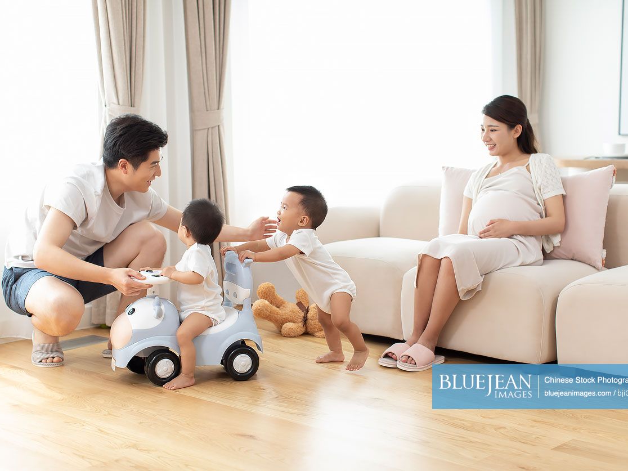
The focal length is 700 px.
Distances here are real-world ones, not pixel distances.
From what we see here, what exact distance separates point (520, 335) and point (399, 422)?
28.8 inches

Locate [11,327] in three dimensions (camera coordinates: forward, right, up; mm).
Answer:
(3097, -1336, -405)

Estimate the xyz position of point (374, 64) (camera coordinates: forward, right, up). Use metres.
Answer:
(4.53, 0.39, 1.10)

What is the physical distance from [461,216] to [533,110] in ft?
9.58

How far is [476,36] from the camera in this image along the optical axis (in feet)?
17.1

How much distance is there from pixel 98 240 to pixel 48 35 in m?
1.07

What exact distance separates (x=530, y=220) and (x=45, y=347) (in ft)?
6.45

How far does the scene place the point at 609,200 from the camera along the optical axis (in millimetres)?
2932

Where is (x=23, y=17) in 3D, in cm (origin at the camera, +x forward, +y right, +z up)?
(304, -126, 94)

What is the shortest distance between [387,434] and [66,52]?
7.56 feet

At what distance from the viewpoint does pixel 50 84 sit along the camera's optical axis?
10.4 feet

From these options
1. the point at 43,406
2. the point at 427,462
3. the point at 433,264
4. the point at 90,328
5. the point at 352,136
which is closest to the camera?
the point at 427,462

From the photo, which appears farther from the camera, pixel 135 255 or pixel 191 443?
pixel 135 255

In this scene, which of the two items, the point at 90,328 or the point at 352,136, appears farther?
the point at 352,136

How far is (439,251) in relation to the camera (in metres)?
2.65

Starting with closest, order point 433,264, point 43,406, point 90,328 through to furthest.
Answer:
point 43,406 → point 433,264 → point 90,328

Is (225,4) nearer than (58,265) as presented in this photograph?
No

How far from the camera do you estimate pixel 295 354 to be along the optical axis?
2846 mm

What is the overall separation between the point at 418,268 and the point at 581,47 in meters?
3.66

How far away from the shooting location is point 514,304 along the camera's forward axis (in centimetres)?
255

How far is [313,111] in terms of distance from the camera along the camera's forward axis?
13.7 feet

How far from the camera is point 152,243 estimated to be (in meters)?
2.75

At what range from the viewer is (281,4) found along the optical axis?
400 cm
